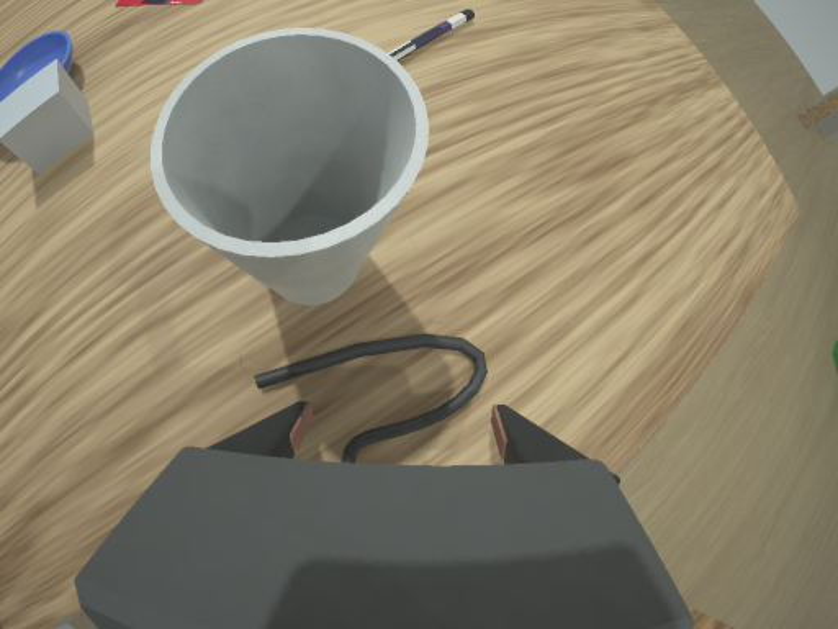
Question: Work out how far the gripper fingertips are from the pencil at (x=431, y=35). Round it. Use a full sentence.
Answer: The pencil at (x=431, y=35) is located 0.22m from the end effector's fingertips.

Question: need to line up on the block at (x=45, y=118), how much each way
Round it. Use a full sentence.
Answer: Getting the TCP in line with the block at (x=45, y=118) takes 0.19m left and 0.15m up.

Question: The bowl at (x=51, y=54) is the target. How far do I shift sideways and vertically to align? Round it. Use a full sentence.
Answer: The planar move that aligns the end effector with the bowl at (x=51, y=54) is 0.26m left and 0.22m up.

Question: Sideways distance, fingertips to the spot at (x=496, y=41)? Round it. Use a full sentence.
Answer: For the fingers to line up with the spot at (x=496, y=41), the hand should shift 0.06m right.

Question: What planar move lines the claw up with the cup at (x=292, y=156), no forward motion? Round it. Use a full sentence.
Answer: Getting the TCP in line with the cup at (x=292, y=156) takes 0.04m left and 0.10m up.

